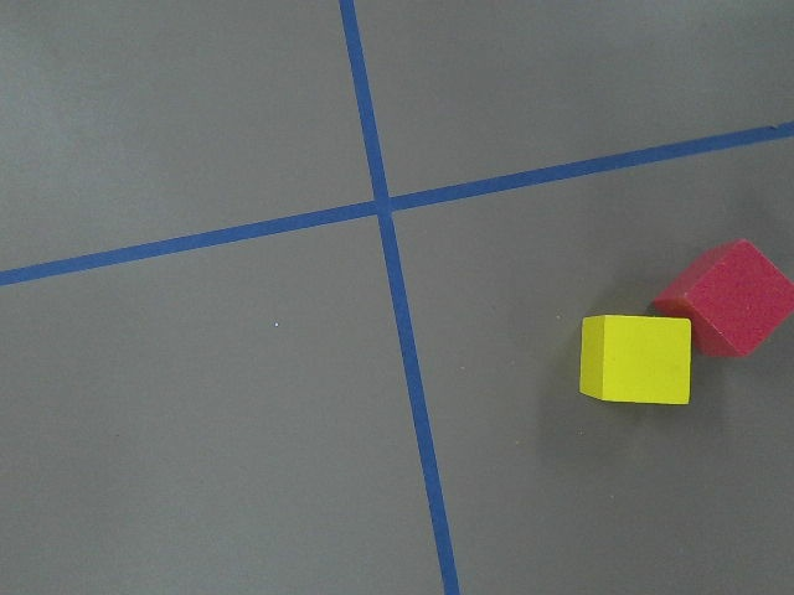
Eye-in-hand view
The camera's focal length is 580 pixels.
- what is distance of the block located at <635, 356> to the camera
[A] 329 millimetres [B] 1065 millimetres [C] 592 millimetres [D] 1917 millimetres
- A
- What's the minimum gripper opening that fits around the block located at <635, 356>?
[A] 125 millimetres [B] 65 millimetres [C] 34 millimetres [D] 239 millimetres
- B
